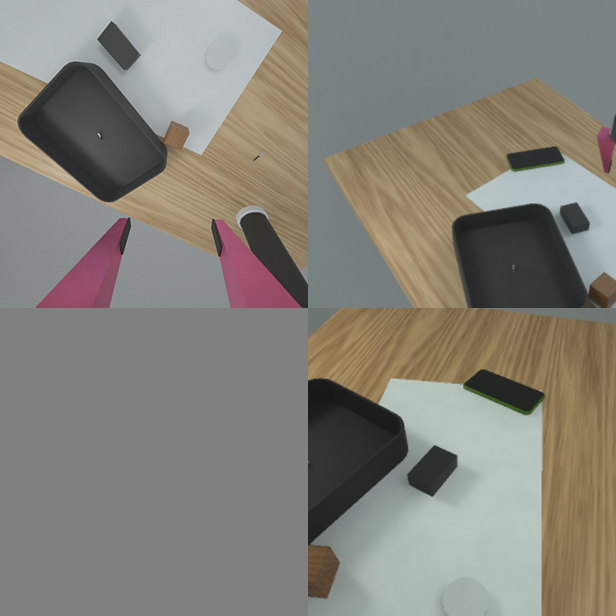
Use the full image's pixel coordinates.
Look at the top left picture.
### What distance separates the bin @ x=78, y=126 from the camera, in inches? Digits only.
17

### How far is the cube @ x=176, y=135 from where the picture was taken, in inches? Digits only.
14

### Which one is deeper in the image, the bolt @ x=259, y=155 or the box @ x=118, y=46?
bolt

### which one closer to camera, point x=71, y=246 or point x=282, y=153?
point x=282, y=153

